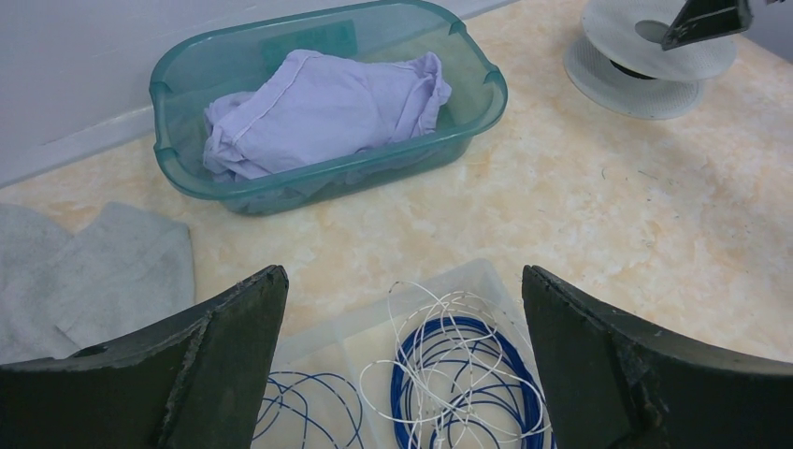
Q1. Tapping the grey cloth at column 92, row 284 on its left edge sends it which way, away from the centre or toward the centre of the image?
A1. Toward the centre.

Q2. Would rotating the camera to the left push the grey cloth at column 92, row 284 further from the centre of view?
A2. No.

